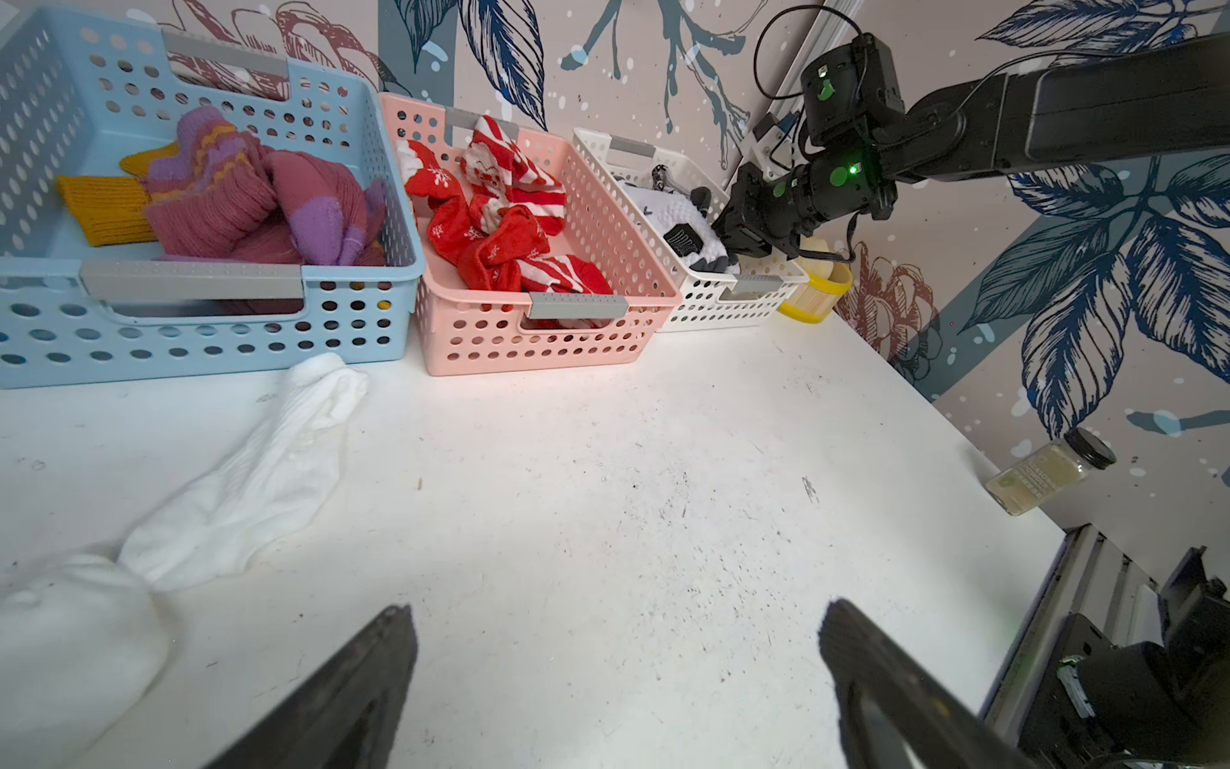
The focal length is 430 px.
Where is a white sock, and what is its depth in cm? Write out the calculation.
Position in the image: (266, 465)
Endpoints: (227, 454), (301, 527)
Size in the image = √((301 - 227)² + (527 - 454)²) = 104 px
True size ≈ 5.6 cm
Depth = focal length · true size / size in the image = 430 · 5.6 / 104 = 23.2 cm
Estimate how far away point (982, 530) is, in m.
0.462
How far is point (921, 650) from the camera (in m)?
0.331
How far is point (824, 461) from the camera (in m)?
0.439
